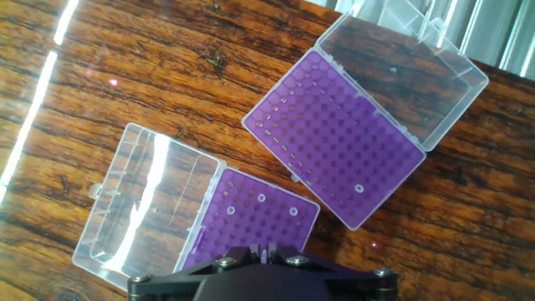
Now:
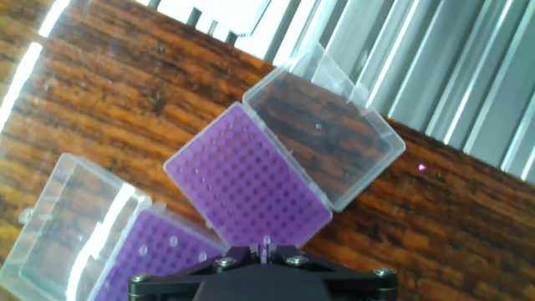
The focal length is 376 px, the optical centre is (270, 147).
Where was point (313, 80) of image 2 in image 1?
[379, 23]
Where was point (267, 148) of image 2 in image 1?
[349, 93]
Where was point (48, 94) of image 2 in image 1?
[100, 64]
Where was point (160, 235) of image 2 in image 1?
[247, 193]
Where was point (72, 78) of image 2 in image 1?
[124, 45]
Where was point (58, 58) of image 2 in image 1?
[108, 26]
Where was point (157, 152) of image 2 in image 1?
[223, 115]
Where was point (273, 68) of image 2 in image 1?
[339, 14]
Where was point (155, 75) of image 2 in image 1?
[213, 35]
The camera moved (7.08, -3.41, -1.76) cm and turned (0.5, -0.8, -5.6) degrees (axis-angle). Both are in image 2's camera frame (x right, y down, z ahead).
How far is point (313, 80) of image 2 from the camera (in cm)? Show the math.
Same point in image 1: (379, 23)
Lens distortion: small
With the camera's turn undone = (379, 23) rotated by (-0.5, 0.8, 5.6) degrees = (396, 38)
Parallax in x = 396 - 313 = 83 px
Pixels from centre = 396 - 270 = 126 px
Depth = (focal length * move right - pixels from centre * move ahead) / parallax = (376 * 7.08 - 126 * (-1.76)) / 83 = (2662.08 - (-221.76)) / 83 = 2883.84 / 83 = 34.7 cm
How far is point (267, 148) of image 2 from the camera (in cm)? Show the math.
Same point in image 1: (349, 93)
Lens distortion: small
With the camera's turn undone = (349, 93) rotated by (-0.5, 0.8, 5.6) degrees = (359, 104)
Parallax in x = 359 - 267 = 92 px
Pixels from centre = 359 - 270 = 89 px
Depth = (focal length * move right - pixels from centre * move ahead) / parallax = (376 * 7.08 - 89 * (-1.76)) / 92 = (2662.08 - (-156.64)) / 92 = 2818.72 / 92 = 30.6 cm
